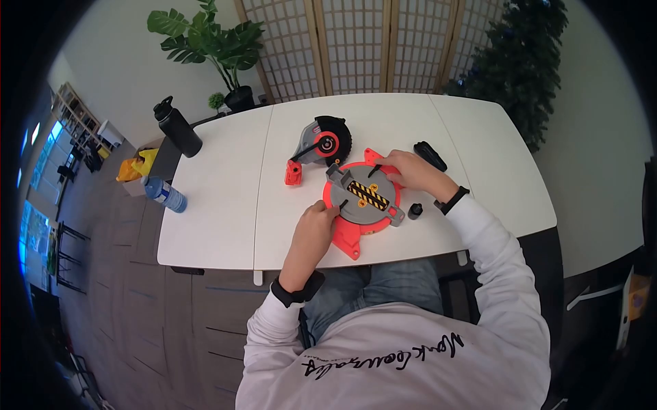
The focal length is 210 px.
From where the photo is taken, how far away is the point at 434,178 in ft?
1.216

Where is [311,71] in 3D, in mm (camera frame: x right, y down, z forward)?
(-176, -894, 1147)

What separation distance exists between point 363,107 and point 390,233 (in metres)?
0.447

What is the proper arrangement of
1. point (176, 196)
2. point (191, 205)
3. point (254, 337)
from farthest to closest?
1. point (191, 205)
2. point (176, 196)
3. point (254, 337)

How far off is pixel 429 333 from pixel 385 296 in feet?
0.766

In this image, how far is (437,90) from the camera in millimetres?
1324

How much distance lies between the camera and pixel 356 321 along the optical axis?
0.430 metres

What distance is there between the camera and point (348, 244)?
0.454m

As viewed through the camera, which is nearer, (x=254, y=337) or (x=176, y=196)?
(x=254, y=337)

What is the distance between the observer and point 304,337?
2.019 ft

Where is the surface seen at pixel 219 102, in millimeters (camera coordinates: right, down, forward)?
(-770, -688, 1074)

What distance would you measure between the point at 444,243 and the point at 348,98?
0.581 metres

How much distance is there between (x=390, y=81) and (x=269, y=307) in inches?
58.85

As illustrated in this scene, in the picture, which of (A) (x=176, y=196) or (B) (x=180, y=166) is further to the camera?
(B) (x=180, y=166)

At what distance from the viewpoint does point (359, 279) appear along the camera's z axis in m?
0.598

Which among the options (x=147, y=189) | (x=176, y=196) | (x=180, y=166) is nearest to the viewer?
(x=147, y=189)

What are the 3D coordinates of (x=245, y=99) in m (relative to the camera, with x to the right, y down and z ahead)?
(-0.593, -0.700, 1.118)

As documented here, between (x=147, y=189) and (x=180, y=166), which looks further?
(x=180, y=166)

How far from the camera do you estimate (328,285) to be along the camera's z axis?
22.06 inches

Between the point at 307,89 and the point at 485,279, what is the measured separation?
1.471m

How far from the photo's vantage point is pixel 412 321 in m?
0.350

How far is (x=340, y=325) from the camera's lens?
44.2cm

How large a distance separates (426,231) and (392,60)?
1.190m
